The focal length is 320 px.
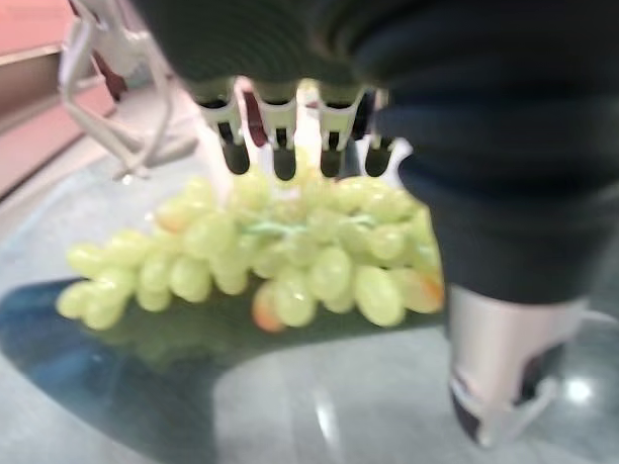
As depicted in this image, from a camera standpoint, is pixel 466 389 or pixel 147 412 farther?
pixel 147 412

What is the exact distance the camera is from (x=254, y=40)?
0.071 m

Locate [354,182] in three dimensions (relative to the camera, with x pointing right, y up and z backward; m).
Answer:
(0.026, 0.029, -0.185)

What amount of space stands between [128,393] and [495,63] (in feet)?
0.650

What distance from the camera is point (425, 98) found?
52 millimetres

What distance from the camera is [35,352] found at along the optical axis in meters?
0.195

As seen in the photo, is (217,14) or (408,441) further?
(408,441)

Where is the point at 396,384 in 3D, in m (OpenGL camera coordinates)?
(0.040, -0.070, -0.140)

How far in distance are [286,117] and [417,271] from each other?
104mm

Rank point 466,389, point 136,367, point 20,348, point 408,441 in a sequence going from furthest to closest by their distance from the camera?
point 20,348 > point 136,367 > point 408,441 > point 466,389

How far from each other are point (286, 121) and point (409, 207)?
0.092 metres

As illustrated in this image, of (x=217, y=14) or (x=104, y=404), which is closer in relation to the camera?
(x=217, y=14)

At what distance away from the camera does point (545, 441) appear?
4.53 inches

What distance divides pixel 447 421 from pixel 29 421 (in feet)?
0.676

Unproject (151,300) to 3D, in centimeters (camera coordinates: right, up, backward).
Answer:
(-9.8, -4.3, -19.5)

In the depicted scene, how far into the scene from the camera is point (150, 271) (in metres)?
0.186

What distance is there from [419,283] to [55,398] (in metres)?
0.206

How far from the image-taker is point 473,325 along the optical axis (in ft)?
0.230

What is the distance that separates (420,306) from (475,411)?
0.078 m

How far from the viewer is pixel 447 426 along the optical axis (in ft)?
0.405

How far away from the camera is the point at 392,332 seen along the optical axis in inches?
6.33

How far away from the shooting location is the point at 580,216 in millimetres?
46

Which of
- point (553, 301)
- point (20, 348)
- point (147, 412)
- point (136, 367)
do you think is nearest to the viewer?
point (553, 301)
